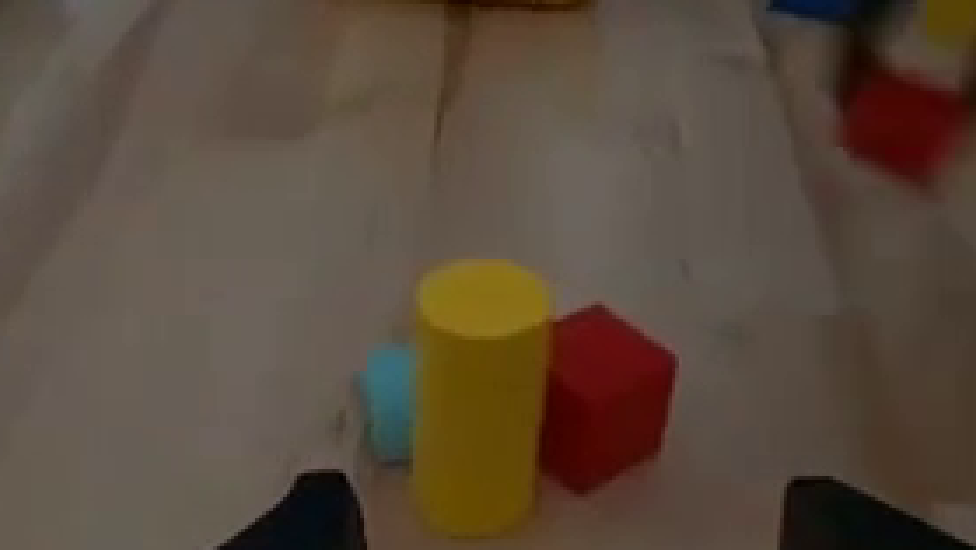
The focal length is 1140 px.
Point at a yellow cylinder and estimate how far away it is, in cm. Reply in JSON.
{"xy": [484, 299], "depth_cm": 23.6}
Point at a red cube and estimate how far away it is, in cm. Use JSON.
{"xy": [606, 362], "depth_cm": 26.7}
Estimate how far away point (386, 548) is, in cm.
26.0
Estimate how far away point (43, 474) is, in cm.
27.3
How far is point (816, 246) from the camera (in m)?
0.371
